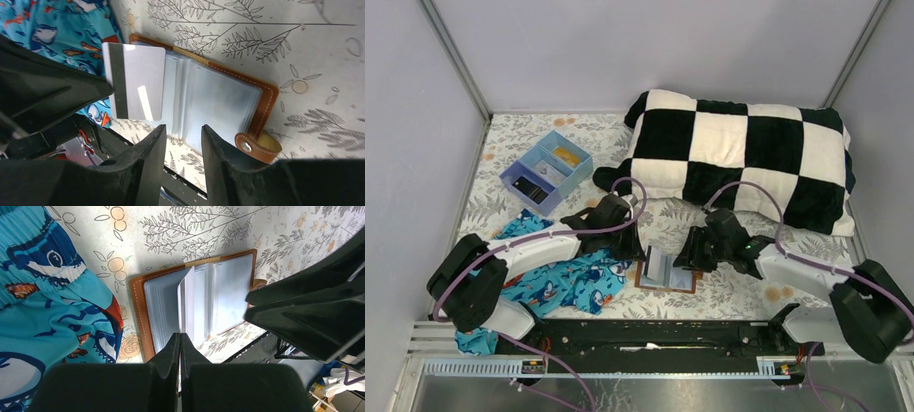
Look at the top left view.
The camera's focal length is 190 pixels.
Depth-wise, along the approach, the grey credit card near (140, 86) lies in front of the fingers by 50 millimetres.
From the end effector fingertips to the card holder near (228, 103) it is 42 millimetres.
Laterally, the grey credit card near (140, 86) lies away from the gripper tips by 43 millimetres to the left.
